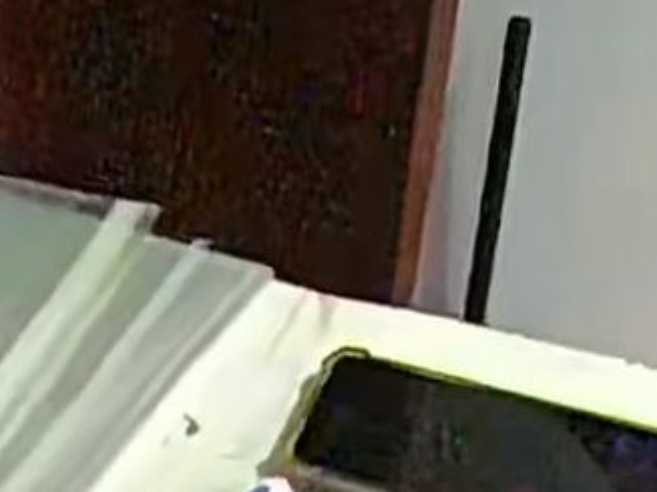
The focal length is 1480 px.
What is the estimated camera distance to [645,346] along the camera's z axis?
1876 millimetres

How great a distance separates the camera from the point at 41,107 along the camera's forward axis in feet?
2.647

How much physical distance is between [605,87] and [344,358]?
0.854 metres

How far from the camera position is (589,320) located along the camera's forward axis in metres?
1.831

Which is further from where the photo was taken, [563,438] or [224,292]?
[224,292]

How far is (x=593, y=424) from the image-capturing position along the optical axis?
1.949 ft

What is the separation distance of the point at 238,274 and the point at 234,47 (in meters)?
0.142

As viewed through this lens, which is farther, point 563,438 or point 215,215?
point 215,215

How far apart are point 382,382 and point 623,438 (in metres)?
0.098

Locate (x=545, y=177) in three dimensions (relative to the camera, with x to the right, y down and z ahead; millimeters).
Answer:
(222, -69, 1539)

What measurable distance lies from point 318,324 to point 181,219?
276 millimetres

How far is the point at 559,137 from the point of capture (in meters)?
1.464

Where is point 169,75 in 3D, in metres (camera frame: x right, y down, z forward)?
(-0.083, -0.089, 0.780)

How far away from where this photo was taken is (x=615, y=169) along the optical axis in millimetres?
1549

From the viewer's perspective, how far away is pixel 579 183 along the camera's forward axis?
158.6cm

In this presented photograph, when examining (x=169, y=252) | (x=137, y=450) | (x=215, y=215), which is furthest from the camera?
(x=215, y=215)

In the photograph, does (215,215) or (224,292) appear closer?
(224,292)

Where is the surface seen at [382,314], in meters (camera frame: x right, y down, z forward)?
(0.024, 0.030, 0.647)

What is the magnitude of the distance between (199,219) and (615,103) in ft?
2.084

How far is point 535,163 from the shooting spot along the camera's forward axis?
4.993 feet

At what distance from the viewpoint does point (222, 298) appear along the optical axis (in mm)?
656

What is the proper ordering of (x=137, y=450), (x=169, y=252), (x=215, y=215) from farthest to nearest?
(x=215, y=215) → (x=169, y=252) → (x=137, y=450)

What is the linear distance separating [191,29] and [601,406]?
27.9cm
